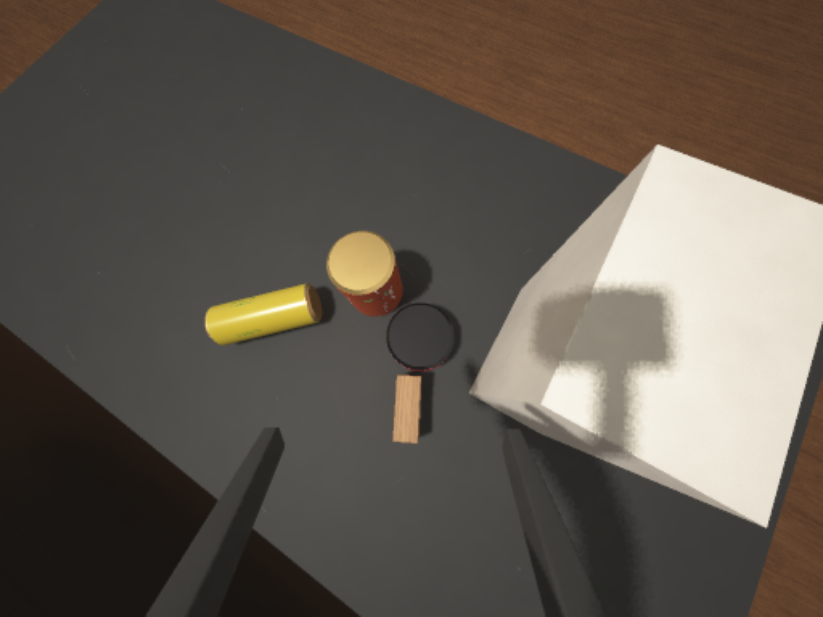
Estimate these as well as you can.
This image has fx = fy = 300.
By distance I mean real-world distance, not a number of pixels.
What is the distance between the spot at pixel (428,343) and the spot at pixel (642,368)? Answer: ~0.25 m.
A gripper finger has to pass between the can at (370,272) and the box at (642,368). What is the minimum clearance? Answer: ~0.14 m.
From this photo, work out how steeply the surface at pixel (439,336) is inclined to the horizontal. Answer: ~0 degrees.
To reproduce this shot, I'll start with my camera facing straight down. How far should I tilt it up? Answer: ~15 degrees.
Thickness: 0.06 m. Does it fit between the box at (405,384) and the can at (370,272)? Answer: Yes.
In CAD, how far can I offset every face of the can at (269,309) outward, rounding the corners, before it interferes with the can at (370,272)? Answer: ~0.04 m.
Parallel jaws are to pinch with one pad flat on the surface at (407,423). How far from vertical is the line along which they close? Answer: ~0 degrees.
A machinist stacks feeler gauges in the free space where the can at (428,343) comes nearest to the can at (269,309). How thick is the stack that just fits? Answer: ~0.09 m.
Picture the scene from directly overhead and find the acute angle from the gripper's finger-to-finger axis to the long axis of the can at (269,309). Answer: ~14 degrees.
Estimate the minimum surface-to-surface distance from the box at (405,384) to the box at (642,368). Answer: ~0.06 m.
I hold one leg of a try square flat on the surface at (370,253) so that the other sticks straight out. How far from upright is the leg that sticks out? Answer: ~0 degrees.
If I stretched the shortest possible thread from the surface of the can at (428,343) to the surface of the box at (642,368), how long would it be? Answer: ~0.04 m.
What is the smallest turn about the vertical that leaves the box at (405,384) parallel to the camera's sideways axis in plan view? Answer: ~87 degrees.
